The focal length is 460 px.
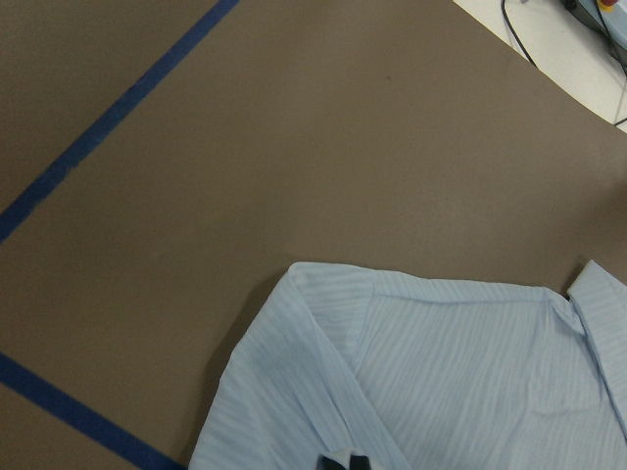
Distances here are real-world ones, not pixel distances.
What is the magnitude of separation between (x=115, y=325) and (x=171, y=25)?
19.0 cm

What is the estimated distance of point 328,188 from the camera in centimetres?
29.3

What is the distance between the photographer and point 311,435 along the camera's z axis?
9.51 inches

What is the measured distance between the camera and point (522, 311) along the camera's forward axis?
0.313m

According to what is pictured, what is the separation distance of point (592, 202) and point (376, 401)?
255mm

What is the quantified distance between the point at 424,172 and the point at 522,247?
0.091 m

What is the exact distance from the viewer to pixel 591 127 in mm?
401

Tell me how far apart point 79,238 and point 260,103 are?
5.38 inches

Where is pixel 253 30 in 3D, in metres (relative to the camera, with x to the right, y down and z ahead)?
(-0.041, -0.141, 0.310)

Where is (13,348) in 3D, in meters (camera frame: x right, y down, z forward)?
(-0.139, 0.051, 0.210)

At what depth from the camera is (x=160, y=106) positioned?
0.271 metres

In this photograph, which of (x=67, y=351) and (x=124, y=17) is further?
(x=124, y=17)

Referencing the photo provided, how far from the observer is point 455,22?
1.258 feet

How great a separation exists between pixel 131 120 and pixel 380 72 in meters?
0.180

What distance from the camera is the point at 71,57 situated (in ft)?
0.859

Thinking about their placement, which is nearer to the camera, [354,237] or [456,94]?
[354,237]

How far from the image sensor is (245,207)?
270mm

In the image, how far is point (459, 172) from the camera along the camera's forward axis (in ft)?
1.097

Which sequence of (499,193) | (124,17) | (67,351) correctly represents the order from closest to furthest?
(67,351)
(124,17)
(499,193)

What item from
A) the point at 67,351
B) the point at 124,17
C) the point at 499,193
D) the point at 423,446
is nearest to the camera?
the point at 67,351

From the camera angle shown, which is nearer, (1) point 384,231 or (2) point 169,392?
(2) point 169,392

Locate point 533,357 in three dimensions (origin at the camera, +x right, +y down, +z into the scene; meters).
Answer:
(0.147, 0.081, 0.305)

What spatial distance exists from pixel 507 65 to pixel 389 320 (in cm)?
25.7
